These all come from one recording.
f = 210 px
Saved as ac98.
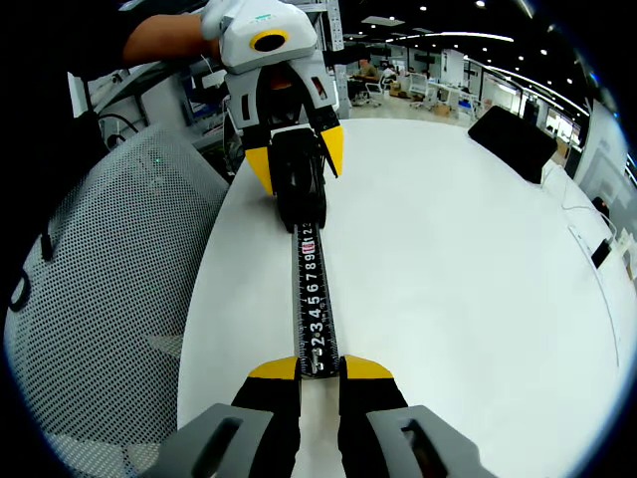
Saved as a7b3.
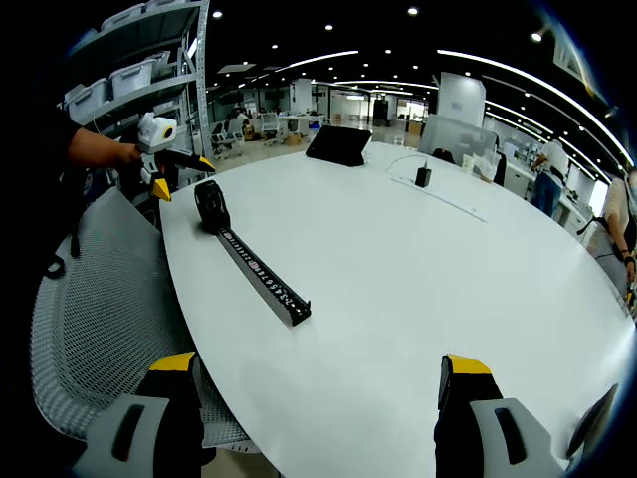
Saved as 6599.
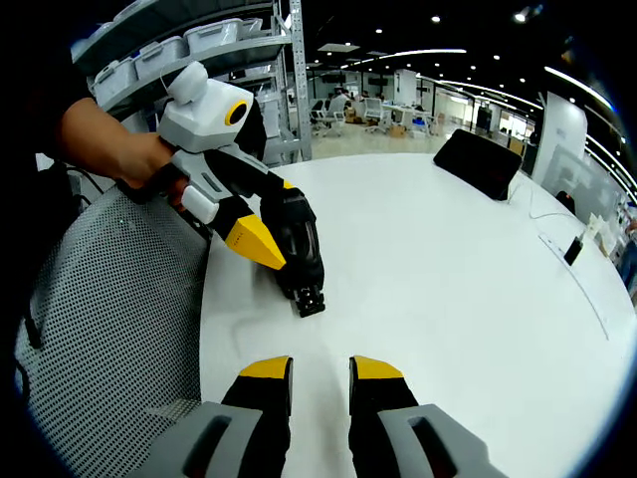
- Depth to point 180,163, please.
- 0.130 m
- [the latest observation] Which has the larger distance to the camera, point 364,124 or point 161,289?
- point 364,124
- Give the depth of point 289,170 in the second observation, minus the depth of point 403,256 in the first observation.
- 0.385 m
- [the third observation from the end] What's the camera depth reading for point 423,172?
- 0.256 m
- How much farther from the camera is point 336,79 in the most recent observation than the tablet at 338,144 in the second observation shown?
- 3.489 m
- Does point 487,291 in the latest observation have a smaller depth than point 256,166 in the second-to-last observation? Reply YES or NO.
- YES
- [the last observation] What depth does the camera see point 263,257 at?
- 0.162 m
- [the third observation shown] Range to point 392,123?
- 3.539 m
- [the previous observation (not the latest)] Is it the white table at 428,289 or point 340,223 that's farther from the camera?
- point 340,223
